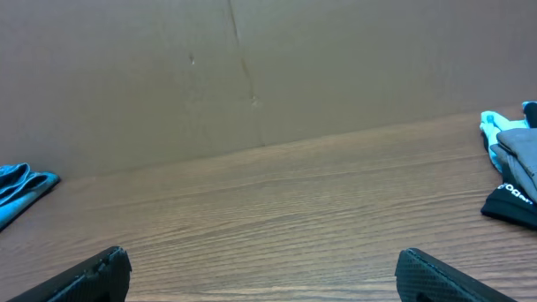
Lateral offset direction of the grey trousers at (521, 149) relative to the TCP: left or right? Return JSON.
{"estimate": "right"}
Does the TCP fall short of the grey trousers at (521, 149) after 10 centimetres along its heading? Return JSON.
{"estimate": true}
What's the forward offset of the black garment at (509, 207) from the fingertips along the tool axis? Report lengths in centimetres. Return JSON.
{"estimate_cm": 18.1}
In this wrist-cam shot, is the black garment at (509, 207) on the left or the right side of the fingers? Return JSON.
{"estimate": "right"}
